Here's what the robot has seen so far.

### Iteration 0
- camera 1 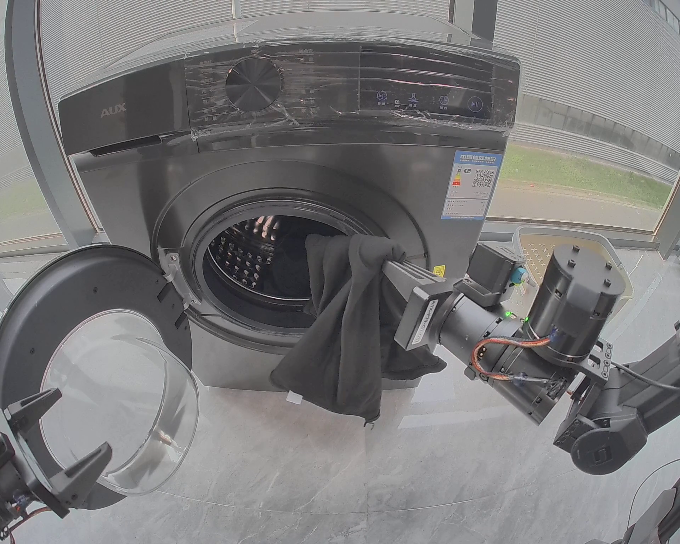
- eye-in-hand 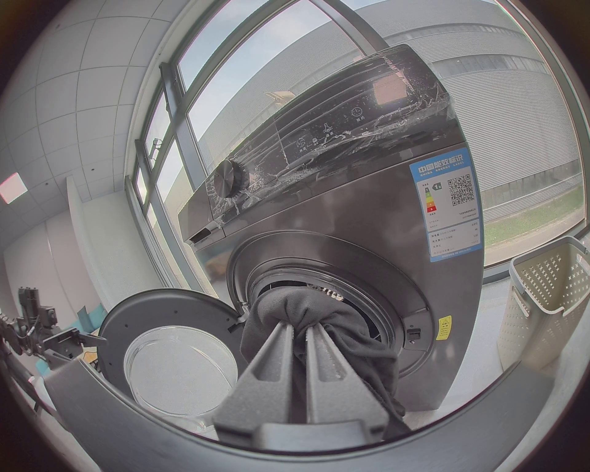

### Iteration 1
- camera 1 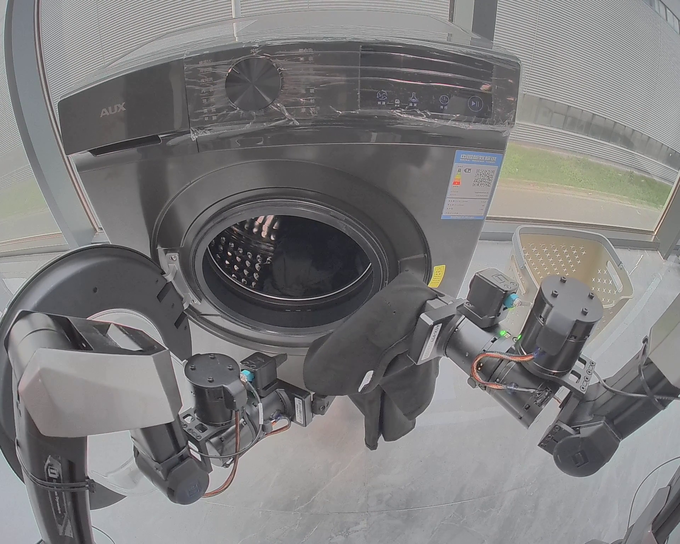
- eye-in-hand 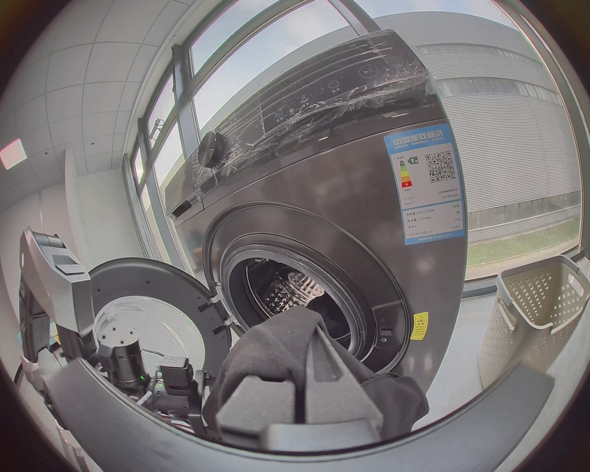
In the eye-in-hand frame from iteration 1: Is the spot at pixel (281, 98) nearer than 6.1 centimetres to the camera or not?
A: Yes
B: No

B

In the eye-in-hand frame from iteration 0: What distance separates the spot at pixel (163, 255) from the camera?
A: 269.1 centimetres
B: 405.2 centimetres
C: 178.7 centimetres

A

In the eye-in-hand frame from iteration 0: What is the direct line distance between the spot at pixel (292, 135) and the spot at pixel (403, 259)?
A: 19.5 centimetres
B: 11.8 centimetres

A

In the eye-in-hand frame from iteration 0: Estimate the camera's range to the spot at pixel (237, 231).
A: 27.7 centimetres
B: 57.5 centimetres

A

